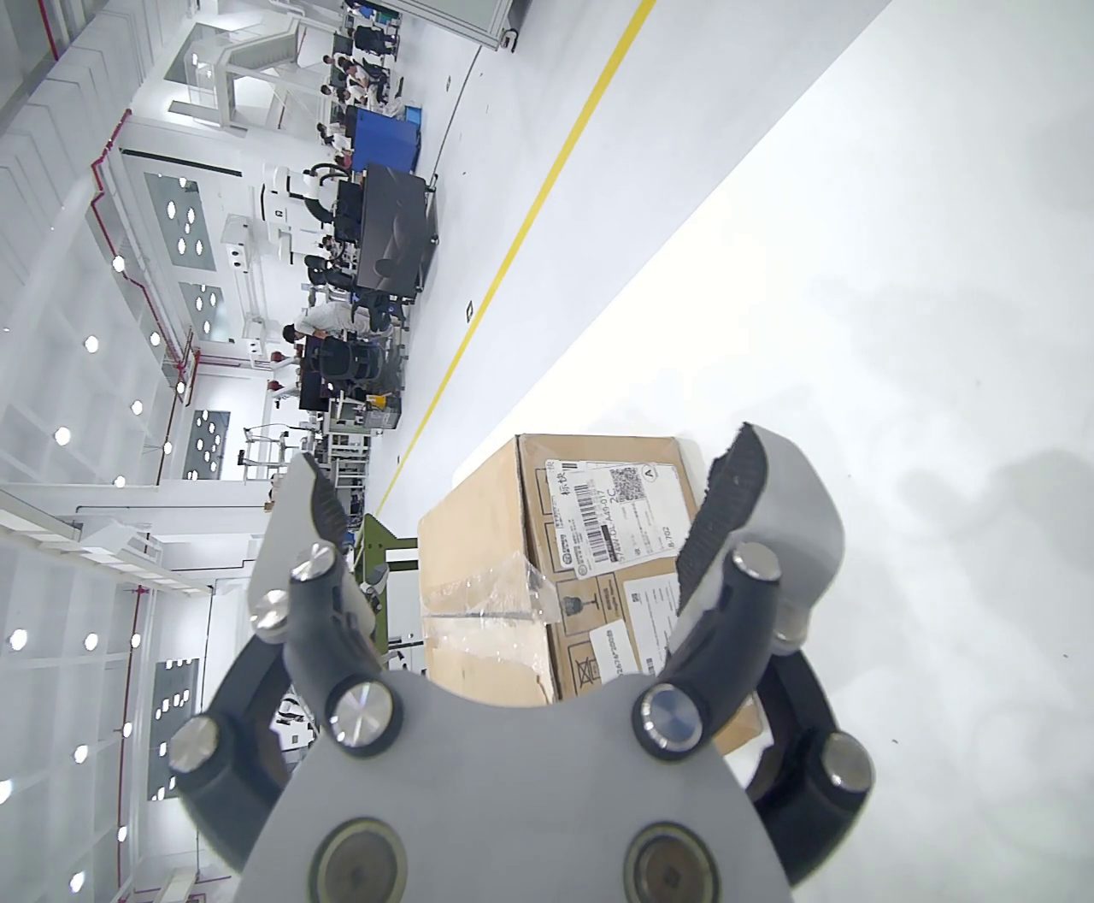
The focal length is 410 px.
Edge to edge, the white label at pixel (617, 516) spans 76 mm.
